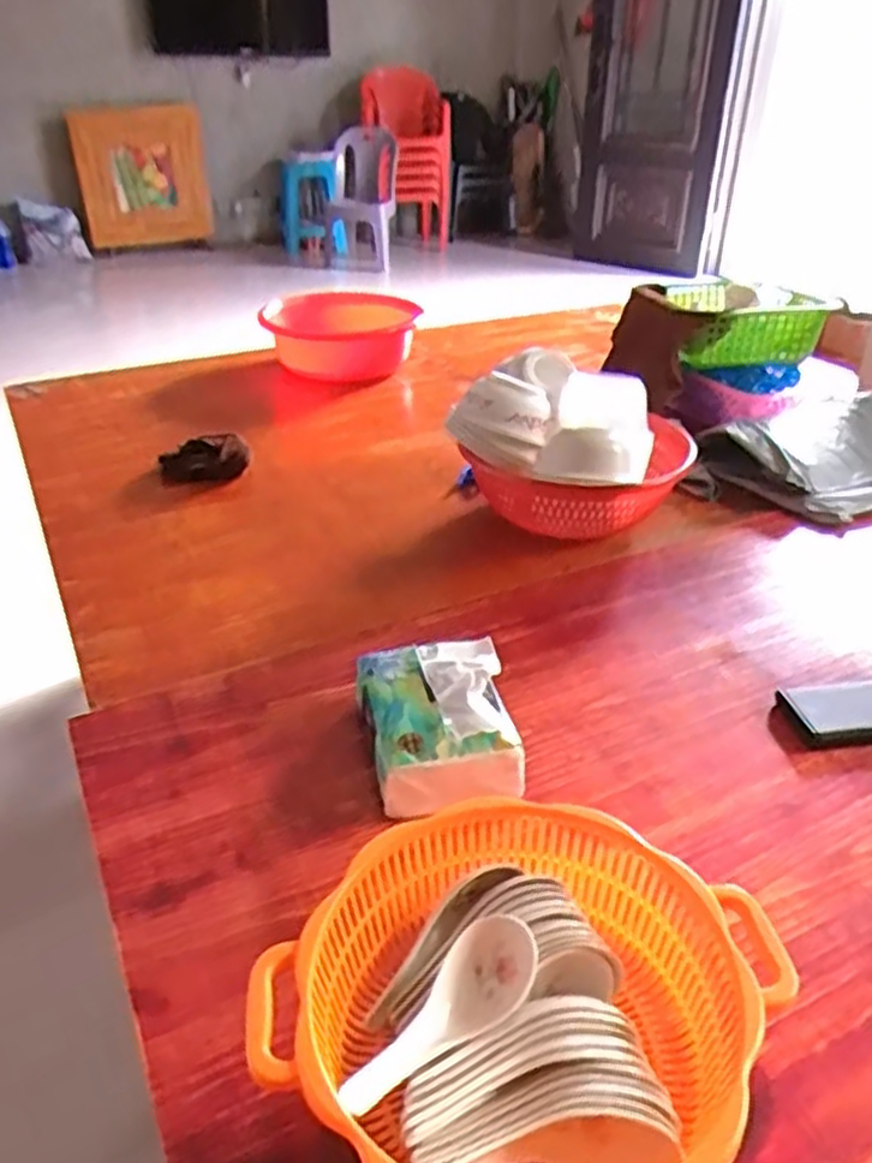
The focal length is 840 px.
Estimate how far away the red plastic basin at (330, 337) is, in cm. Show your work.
Endpoints: (257, 315), (421, 315)
True size ≈ 29.4 cm
Size in the image = 421 - 257 = 164 px
Depth = focal length * true size / size in the image = 840 * 29.4 / 164 = 150.6 cm
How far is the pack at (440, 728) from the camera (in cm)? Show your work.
Endpoints: (410, 645), (443, 809)
True size ≈ 12.7 cm
Size in the image = sqrt((443 - 410)^2 + (809 - 645)^2) = 167 px
Depth = focal length * true size / size in the image = 840 * 12.7 / 167 = 63.9 cm
